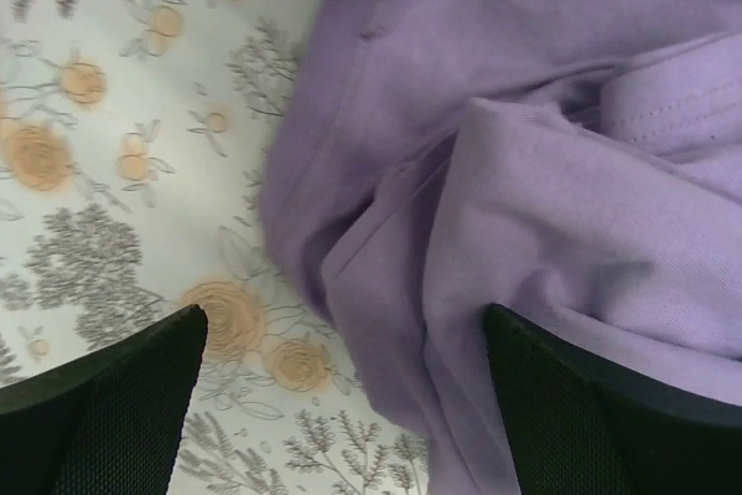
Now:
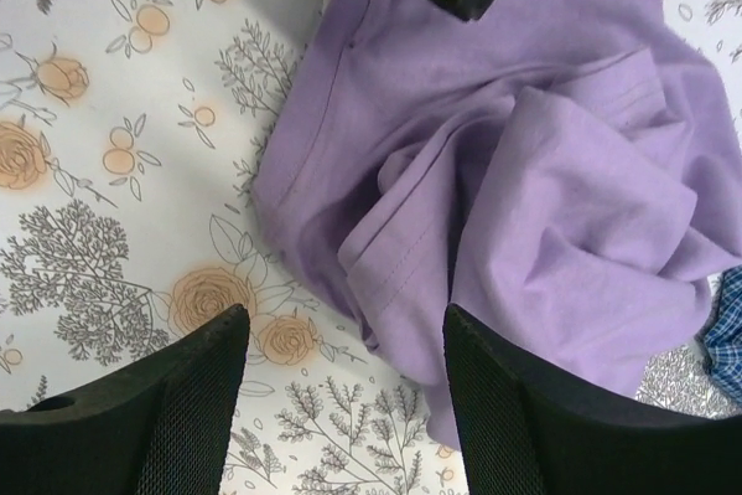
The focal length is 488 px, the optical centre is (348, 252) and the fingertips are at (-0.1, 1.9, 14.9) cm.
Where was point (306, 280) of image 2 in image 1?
[311, 303]
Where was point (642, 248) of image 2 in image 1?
[683, 317]
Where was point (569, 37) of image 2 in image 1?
[666, 25]
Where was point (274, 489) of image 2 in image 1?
out of view
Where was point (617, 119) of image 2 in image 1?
[690, 131]
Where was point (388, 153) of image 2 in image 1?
[389, 166]
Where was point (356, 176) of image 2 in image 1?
[366, 191]
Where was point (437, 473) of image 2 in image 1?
out of view
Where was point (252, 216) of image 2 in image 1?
[262, 231]
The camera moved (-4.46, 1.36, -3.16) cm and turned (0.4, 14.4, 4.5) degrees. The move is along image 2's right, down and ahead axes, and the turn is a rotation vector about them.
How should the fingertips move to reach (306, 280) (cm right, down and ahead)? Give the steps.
Same point in image 1: (311, 303)
Lens distortion: small
Without the rotation = (311, 303) rotated by (-0.4, -14.4, -4.5) degrees = (187, 317)
Parallax in x = 187 - 306 = -119 px
Pixels from centre = 187 - 348 = -161 px
Depth = (focal length * move right - pixels from centre * move ahead) / parallax = (488 * (-4.46) - (-161) * (-3.16)) / (-119) = (-2176.48 - 508.76) / (-119) = -2685.24 / (-119) = 22.6 cm
Right of the camera = (x - centre x) * depth / focal length = (306 - 348) * 22.6 / 488 = -1.9 cm
Down from the camera = (y - centre y) * depth / focal length = (280 - 252) * 22.6 / 488 = 1.3 cm
Offset = (right, down, depth) - fingertips = (-1.9, 1.3, 22.6) - (-0.1, 1.9, 14.9) = (-1.8, -0.6, 7.7) cm
Would the fingertips close on that exact spot? no
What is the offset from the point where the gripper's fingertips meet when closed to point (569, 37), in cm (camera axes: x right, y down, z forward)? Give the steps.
Same point in image 1: (666, 25)
Lens distortion: small
Without the rotation = (666, 25) rotated by (-0.4, -14.4, -4.5) degrees = (497, 37)
Parallax in x = 497 - 569 = -72 px
Pixels from centre = 497 - 348 = 149 px
Depth = (focal length * move right - pixels from centre * move ahead) / parallax = (488 * (-4.46) - 149 * (-3.16)) / (-72) = (-2176.48 - (-470.84)) / (-72) = -1705.64 / (-72) = 23.7 cm
Right of the camera: about 10.9 cm
Down from the camera: about -10.6 cm
Offset = (right, down, depth) - fingertips = (10.9, -10.6, 23.7) - (-0.1, 1.9, 14.9) = (11.0, -12.5, 8.8) cm
Would the fingertips close on that exact spot? no
